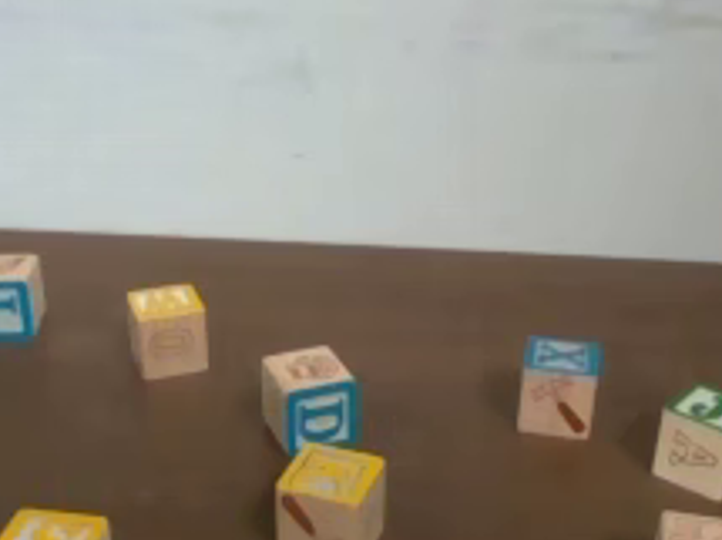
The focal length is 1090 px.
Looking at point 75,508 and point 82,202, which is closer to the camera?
point 75,508

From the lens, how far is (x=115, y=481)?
418mm

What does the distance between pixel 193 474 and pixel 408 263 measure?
0.23 meters

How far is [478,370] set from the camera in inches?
19.77

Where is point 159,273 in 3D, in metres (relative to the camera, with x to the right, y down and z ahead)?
(-0.109, 0.003, 0.596)

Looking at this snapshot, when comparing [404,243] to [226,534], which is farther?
[404,243]

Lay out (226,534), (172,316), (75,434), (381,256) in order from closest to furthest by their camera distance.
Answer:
1. (226,534)
2. (75,434)
3. (172,316)
4. (381,256)

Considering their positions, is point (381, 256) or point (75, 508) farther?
point (381, 256)

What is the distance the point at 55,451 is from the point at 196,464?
5.8 cm

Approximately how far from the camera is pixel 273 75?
1.958 ft

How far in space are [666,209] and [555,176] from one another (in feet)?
0.21

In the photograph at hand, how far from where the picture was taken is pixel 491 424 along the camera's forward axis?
1.506 ft

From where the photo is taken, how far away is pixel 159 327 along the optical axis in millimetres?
482

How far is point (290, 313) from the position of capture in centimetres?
55.1

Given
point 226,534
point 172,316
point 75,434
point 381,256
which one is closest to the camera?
point 226,534

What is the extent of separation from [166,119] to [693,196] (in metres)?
0.29

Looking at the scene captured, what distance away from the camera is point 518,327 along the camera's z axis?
0.54 metres

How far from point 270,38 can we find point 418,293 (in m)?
0.15

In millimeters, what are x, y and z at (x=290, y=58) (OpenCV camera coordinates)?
(-37, -111, 593)

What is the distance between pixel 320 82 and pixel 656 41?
0.579 ft

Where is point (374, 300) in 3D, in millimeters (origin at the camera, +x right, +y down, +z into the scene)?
(7, 17, 569)

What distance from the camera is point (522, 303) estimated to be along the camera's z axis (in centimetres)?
56.7

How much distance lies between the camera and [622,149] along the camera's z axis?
23.45 inches
